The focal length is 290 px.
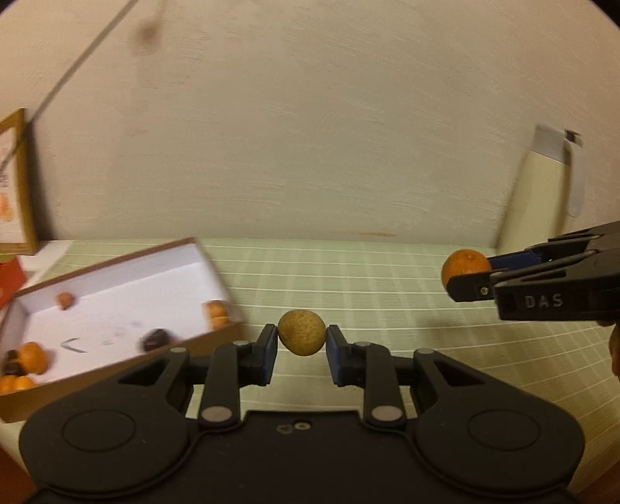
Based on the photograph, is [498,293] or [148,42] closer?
[498,293]

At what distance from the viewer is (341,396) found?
0.245 m

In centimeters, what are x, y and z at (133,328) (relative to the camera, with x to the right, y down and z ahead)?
(-20.8, 7.9, 30.3)

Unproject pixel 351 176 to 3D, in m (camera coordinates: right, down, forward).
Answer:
(0.079, -0.146, 0.467)

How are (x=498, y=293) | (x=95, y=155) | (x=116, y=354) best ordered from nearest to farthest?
(x=498, y=293) < (x=116, y=354) < (x=95, y=155)

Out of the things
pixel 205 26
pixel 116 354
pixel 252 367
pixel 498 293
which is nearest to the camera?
pixel 252 367

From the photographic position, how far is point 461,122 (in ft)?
1.320

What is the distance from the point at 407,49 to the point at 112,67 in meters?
0.517

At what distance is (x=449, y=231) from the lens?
50.9 centimetres

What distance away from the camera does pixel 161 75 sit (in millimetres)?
371

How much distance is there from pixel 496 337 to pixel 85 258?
68.9 centimetres

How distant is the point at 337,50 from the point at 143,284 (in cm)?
46.2

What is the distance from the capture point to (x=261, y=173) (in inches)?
18.41

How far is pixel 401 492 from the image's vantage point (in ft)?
0.122

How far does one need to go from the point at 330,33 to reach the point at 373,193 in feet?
0.935

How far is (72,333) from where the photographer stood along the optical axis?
0.281 m

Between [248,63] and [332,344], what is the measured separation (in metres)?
0.441

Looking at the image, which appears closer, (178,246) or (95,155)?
(178,246)

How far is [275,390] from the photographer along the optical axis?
0.821 feet

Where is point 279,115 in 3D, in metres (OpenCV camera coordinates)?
(-0.040, -0.236, 0.418)

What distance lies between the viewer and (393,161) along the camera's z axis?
44.9 cm

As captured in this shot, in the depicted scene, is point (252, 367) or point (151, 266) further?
point (151, 266)

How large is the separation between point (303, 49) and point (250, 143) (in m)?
0.182
